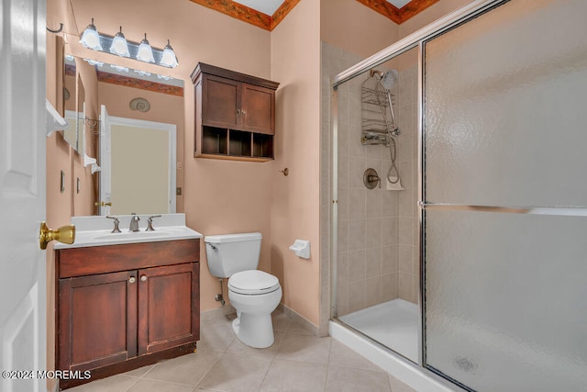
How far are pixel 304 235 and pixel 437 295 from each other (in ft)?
3.48

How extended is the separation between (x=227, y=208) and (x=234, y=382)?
1.34 meters

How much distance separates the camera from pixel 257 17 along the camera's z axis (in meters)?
2.72

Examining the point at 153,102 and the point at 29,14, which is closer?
the point at 29,14

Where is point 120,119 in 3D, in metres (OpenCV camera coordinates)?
(-1.28, -0.56, 2.12)

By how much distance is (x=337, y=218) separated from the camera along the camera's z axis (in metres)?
2.30

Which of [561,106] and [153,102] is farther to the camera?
[153,102]

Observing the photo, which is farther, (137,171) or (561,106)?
(137,171)

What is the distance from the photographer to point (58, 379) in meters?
1.54

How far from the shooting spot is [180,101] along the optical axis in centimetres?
234

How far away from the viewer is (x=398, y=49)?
1799 mm

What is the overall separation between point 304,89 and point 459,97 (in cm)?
120

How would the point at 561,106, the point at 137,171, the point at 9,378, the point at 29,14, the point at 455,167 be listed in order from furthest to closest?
the point at 137,171, the point at 455,167, the point at 561,106, the point at 29,14, the point at 9,378

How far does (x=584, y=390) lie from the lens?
1.19 metres

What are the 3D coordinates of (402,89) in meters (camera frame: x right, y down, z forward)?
(1.03, -1.01, 2.73)

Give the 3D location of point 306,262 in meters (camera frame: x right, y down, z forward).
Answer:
(0.11, 0.54, 2.35)

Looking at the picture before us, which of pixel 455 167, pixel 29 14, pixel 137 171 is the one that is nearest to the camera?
pixel 29 14

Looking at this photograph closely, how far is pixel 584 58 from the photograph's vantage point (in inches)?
47.3

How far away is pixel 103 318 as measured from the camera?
163cm

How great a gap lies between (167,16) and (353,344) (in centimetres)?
288

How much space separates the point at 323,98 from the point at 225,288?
5.94 ft

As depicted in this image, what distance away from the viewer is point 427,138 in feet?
5.34

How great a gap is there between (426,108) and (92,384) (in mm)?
2476
